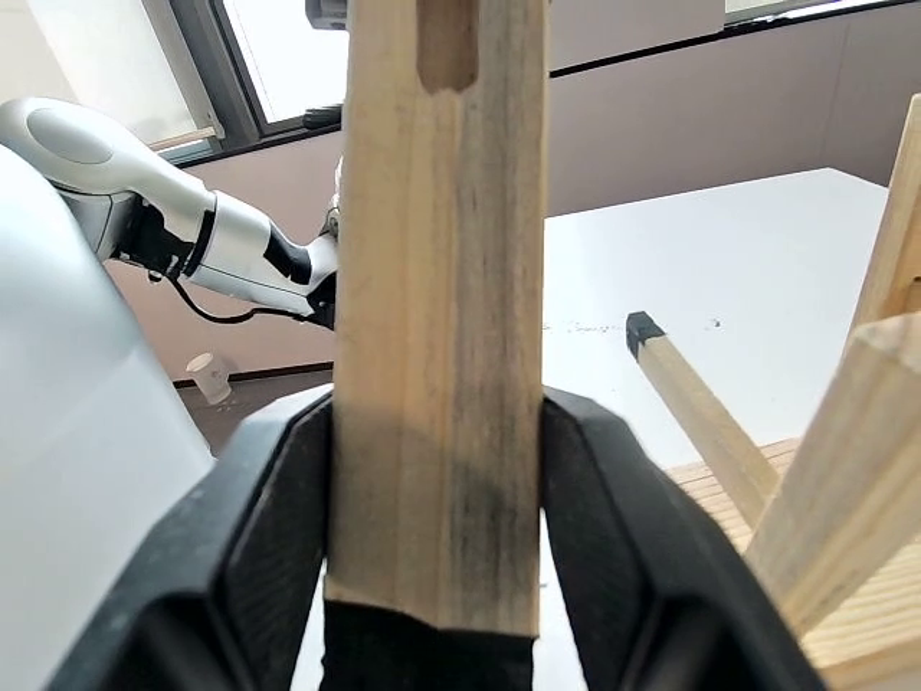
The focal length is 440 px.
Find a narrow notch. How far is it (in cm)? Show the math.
Pixel: (448, 43)
Opposite edges: (416, 47), (477, 47)
Apparent size = 477 - 416 = 61 px
Physical size ≈ 1.3 cm
Depth = focal length * physical size / apparent size = 440 * 1.3 / 61 = 9.4 cm
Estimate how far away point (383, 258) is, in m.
0.091
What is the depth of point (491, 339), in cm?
8.7
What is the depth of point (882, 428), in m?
0.079
